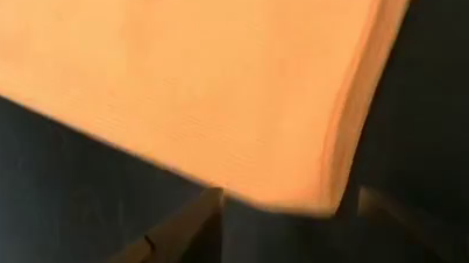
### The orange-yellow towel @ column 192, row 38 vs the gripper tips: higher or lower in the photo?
higher

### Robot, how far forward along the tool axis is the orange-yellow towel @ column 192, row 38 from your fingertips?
9.1 cm

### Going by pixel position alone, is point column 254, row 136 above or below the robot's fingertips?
above

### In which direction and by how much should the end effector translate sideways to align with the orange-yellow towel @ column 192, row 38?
left by 4.3 cm

